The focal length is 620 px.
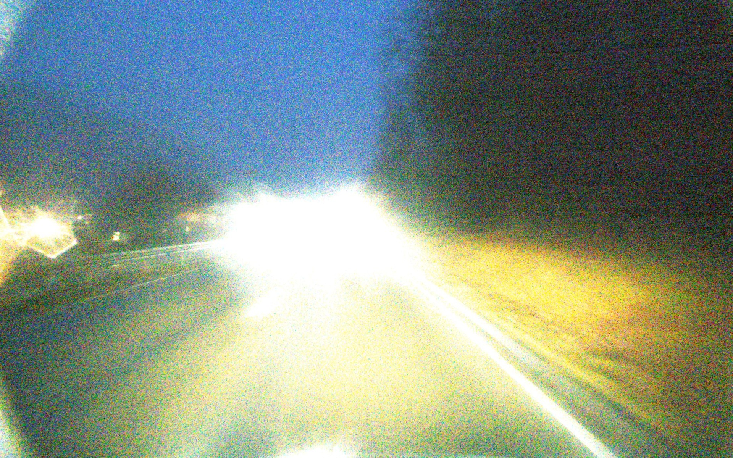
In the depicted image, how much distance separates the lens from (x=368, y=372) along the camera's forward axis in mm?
6726

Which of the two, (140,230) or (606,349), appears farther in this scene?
(140,230)

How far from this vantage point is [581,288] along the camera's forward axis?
11.0 meters

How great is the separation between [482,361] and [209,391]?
309 cm

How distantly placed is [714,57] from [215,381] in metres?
10.4

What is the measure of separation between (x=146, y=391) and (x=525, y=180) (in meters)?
20.3

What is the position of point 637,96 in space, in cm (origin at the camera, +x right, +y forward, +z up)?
(665, 1544, 307)

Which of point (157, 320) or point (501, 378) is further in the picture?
point (157, 320)

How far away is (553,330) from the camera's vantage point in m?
8.80

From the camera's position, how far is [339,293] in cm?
1387

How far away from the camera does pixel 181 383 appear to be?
5932 millimetres

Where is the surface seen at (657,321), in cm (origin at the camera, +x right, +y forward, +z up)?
(379, 818, -122)

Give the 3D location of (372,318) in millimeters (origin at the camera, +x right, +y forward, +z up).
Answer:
(5, 10500, -1513)

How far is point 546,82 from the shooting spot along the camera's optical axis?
71.7ft

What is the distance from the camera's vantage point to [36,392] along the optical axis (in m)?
5.56

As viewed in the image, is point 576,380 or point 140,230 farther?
point 140,230

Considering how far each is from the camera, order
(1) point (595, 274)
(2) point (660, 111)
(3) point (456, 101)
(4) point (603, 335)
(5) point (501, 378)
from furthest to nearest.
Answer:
(3) point (456, 101) > (2) point (660, 111) > (1) point (595, 274) > (4) point (603, 335) > (5) point (501, 378)

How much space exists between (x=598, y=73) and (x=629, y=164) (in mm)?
3888

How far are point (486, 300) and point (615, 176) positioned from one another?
5568 millimetres

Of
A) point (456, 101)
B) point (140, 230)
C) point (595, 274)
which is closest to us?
point (595, 274)

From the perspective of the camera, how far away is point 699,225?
13631 millimetres

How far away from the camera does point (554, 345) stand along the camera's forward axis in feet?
24.2

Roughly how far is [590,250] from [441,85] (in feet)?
44.2
